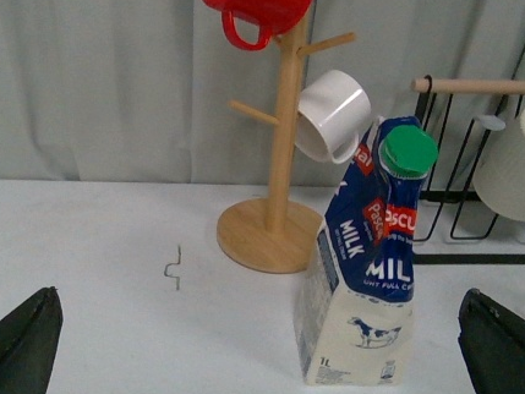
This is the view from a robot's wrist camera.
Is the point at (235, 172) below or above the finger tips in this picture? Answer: In the picture, the point at (235, 172) is above the finger tips.
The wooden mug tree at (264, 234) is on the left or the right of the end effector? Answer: Right!
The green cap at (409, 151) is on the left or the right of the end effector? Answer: Right!
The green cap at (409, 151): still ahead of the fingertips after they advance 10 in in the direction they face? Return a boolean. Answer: False
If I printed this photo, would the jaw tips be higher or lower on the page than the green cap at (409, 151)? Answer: In the photo, the jaw tips appear lower than the green cap at (409, 151).
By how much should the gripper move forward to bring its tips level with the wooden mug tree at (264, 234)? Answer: 0.353 m along the approach axis.
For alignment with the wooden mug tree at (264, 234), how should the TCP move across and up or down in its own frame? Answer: The gripper should go 0.054 m to the right and 0.234 m down.
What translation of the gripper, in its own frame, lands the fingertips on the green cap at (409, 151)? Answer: Using the gripper's own axes, the move from the fingertips to the green cap at (409, 151) is 0.109 m to the right, 0.053 m down and 0.179 m forward.
